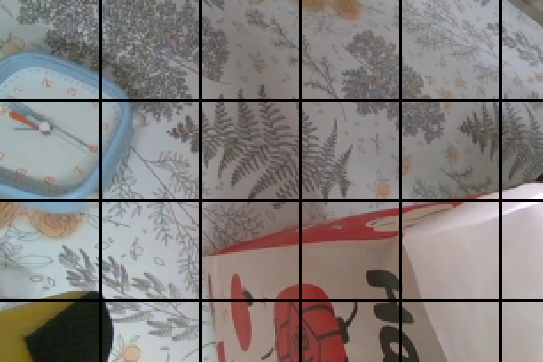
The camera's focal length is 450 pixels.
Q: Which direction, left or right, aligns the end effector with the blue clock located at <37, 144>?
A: Left, I think.
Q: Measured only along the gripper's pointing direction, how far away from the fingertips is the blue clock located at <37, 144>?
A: About 18.0 centimeters.
